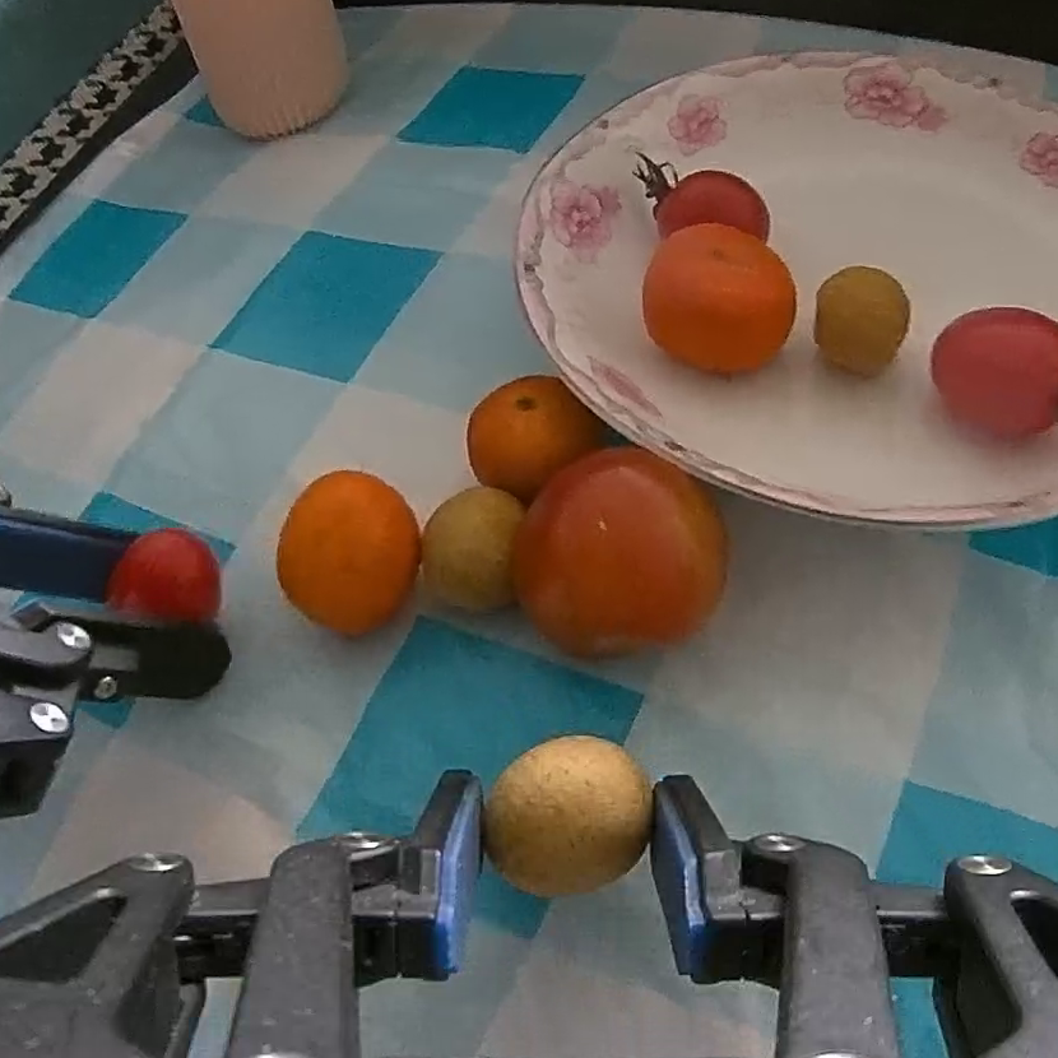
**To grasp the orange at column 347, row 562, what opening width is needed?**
0.031 m

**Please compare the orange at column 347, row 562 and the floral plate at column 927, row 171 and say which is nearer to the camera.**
The orange

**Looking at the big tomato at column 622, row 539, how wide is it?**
0.042 m

